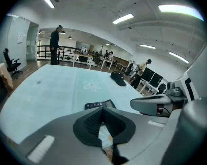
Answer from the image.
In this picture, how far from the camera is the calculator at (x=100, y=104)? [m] 0.247
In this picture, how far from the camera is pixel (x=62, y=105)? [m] 0.186
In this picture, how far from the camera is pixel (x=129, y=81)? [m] 3.350
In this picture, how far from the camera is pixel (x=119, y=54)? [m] 5.679
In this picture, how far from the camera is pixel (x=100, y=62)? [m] 5.358
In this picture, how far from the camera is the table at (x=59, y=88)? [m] 0.261
